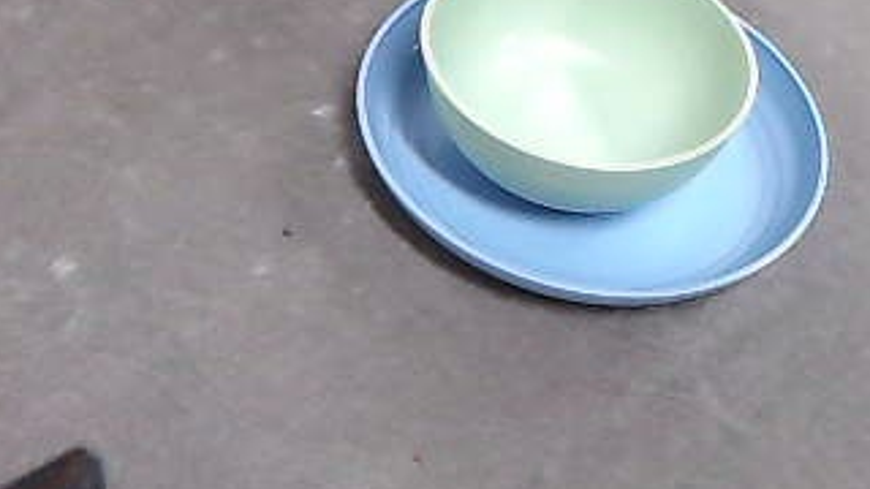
Should a rope on the plate @ (738, 221) be pulled rightwards to centre it in the frame? -> No.
Were the plate @ (738, 221) exchanged with an item placed at the very middle of the picture, in which direction, left or right, would the item be carried? -> Right.
Is the bowl @ (585, 63)'s pixel x-coordinate greater than half the image width? -> Yes.
